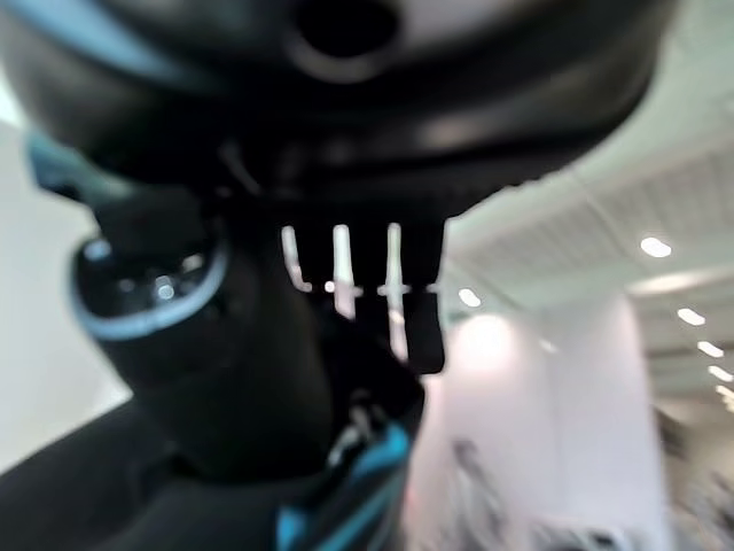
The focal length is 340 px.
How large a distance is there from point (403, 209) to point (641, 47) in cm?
4.2

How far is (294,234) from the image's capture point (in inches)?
4.70

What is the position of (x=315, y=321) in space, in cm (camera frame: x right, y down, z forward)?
(-1.2, 0.8, 8.4)

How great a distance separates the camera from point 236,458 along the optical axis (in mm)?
74

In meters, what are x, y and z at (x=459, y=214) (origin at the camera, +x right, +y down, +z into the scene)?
(0.021, -0.016, 0.077)

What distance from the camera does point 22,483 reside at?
82mm

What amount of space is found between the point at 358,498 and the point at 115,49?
9.0 centimetres

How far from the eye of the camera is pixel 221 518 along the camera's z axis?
2.81 inches

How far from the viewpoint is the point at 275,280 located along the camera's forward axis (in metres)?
0.064

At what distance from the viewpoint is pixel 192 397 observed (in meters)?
0.062

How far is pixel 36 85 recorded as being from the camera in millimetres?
47

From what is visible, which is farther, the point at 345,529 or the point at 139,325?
the point at 345,529

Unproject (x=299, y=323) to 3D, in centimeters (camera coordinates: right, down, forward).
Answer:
(-1.4, 0.7, 7.1)

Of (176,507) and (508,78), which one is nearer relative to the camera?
(508,78)

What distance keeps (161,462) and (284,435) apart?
30 millimetres

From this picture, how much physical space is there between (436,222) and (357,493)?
0.064 metres

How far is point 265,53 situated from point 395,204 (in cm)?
3.3

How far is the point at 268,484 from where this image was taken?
0.074 metres

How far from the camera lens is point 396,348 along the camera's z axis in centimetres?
11.9

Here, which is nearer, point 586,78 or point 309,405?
point 586,78
